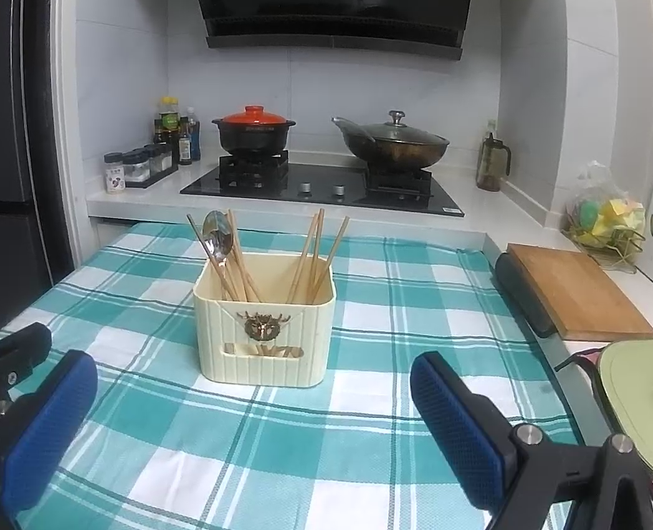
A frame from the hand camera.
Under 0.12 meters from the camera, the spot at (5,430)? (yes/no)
Yes.
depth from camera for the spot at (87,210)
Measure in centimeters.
Roughly 87.2 centimeters from the viewpoint.
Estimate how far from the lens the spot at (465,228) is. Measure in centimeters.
Looks like 86.2 centimeters.
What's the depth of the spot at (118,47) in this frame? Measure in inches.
Roughly 34.4 inches.
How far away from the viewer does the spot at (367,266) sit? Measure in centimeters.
About 77.4 centimeters.
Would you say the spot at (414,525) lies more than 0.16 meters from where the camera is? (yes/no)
Yes.
